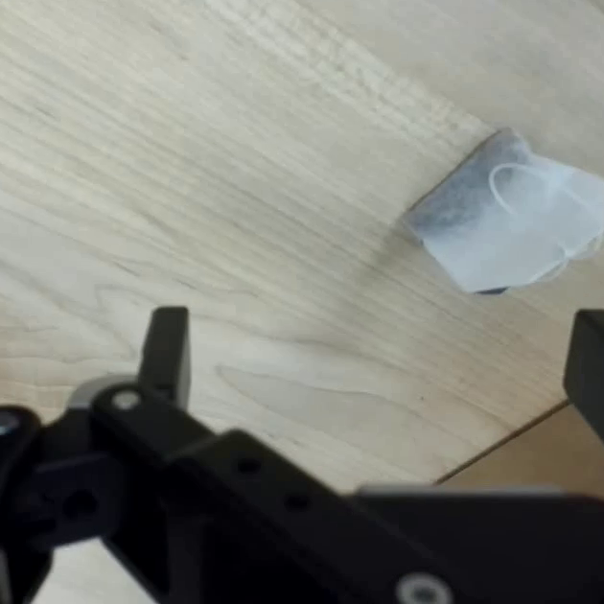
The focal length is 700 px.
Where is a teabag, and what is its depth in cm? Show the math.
Location: (511, 219)
Edge pixels: (451, 277), (570, 167)
Apparent size = sqrt((570 - 451)^2 + (277 - 167)^2) = 162 px
Real size ≈ 4.1 cm
Depth = focal length * real size / apparent size = 700 * 4.1 / 162 = 17.7 cm
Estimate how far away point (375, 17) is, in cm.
19.6
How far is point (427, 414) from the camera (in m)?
0.26
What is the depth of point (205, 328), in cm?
23.7
